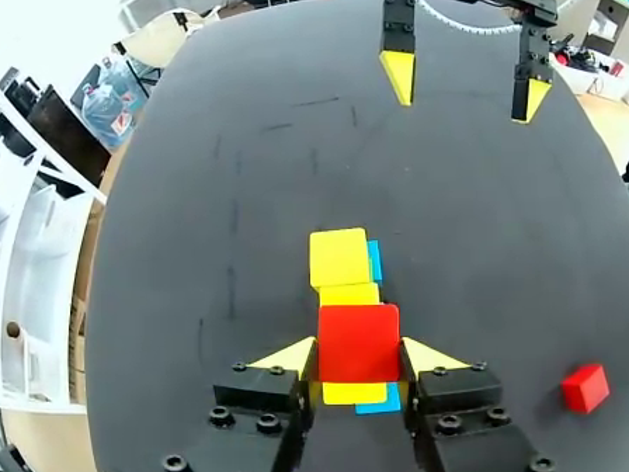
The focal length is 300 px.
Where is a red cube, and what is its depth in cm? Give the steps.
Pixel: (358, 340)
Endpoints: (317, 345), (399, 343)
Apparent span = sqrt((399 - 317)^2 + (345 - 343)^2) = 82 px
Physical span: about 3.0 cm
Depth = focal length * physical span / apparent span = 300 * 3.0 / 82 = 11.0 cm
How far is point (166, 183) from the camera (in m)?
0.297
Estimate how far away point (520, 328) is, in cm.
21.2
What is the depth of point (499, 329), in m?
0.214
